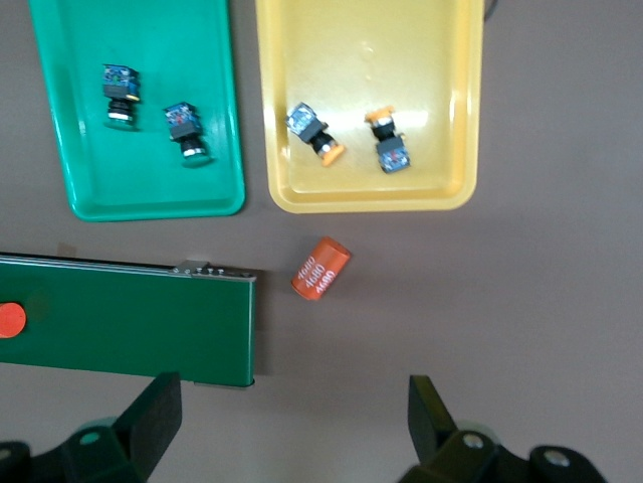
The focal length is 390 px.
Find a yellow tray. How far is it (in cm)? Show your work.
Position in the image: (362, 60)
Endpoints: (263, 107), (479, 107)
Size in pixels = 479 - 263 = 216 px
Actual size: about 26.7 cm
Distance from the camera = focal length * actual size / size in pixels = 390 * 26.7 / 216 = 48.2 cm
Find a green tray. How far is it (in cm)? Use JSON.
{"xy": [151, 196], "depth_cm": 55.3}
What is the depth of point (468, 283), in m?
0.537
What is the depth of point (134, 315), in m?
0.516
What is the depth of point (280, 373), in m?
0.591
